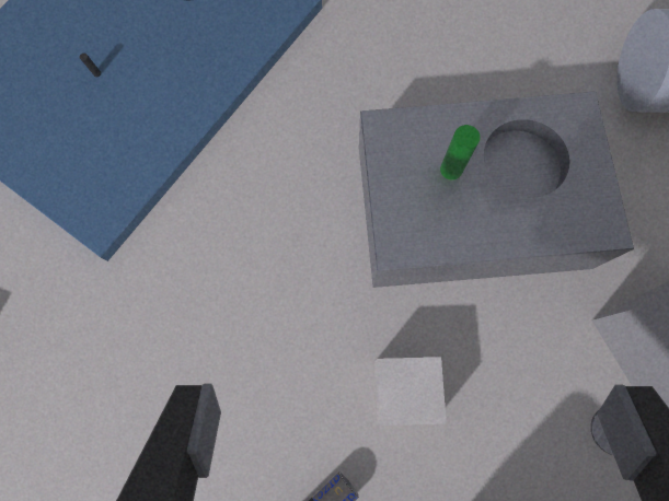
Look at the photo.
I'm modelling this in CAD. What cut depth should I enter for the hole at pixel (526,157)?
1 centimetre.
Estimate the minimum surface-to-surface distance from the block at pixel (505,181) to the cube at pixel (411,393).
4 centimetres.
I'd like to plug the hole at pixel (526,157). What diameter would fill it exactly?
4 centimetres.
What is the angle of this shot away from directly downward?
15 degrees.
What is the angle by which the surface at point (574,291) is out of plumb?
90 degrees.
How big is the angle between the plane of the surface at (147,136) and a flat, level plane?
0 degrees.
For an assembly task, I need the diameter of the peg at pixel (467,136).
1 centimetre.
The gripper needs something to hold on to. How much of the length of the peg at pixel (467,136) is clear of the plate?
3 centimetres.
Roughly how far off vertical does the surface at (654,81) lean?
0 degrees.
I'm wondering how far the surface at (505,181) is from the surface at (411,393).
11 centimetres.
